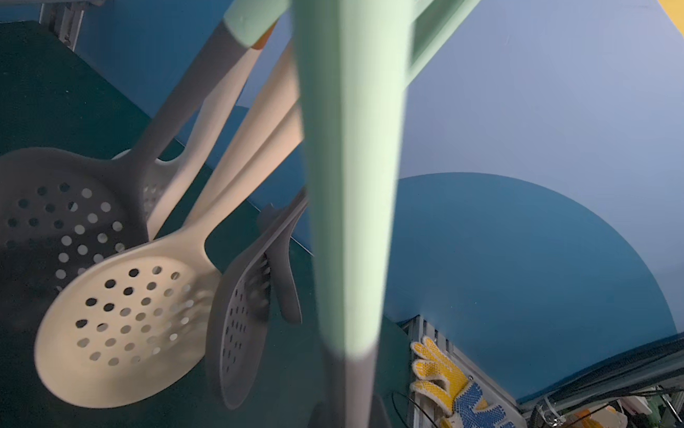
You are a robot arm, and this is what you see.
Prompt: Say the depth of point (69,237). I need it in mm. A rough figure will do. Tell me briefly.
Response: It's roughly 213 mm from the lens.

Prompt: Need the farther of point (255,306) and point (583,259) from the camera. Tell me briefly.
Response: Farther: point (583,259)

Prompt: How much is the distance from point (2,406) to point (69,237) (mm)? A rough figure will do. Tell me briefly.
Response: Around 141 mm, point to point.

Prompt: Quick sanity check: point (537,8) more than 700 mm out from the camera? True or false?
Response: false

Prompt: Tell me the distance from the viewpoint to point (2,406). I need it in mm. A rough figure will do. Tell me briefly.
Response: Around 249 mm.

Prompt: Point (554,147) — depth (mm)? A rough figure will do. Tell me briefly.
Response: 456 mm, roughly.

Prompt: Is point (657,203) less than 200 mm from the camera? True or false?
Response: false

